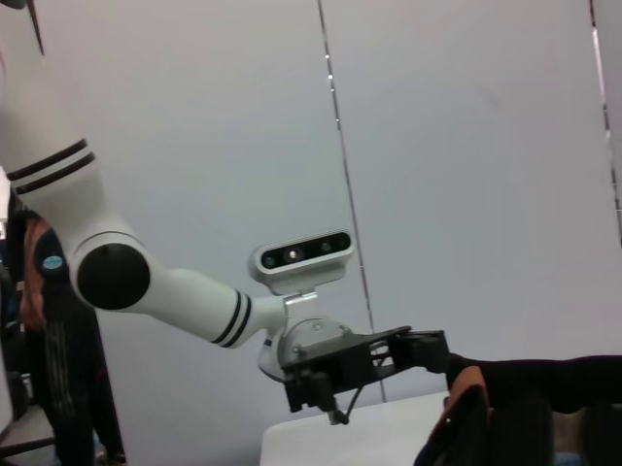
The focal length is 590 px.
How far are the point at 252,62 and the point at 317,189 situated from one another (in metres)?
0.20

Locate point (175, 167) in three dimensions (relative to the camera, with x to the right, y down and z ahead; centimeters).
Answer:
(-20.7, -9.8, 86.0)

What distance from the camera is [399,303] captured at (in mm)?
891

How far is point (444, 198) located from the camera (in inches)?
34.62

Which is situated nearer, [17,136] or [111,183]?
[17,136]

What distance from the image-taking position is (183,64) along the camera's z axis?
848mm

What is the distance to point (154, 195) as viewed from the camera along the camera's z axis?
2.829 feet

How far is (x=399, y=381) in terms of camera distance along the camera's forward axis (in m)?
0.90

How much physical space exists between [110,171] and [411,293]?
479 millimetres

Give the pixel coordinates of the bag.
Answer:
(554, 388)

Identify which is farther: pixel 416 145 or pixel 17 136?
pixel 416 145

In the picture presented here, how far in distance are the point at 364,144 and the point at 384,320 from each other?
268 millimetres

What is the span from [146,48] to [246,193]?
9.79 inches

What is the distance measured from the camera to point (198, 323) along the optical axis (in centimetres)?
53.5

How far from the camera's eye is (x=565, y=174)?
882 mm

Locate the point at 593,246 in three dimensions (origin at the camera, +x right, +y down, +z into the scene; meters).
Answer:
(0.414, 0.018, 0.893)

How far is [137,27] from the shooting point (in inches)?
33.11
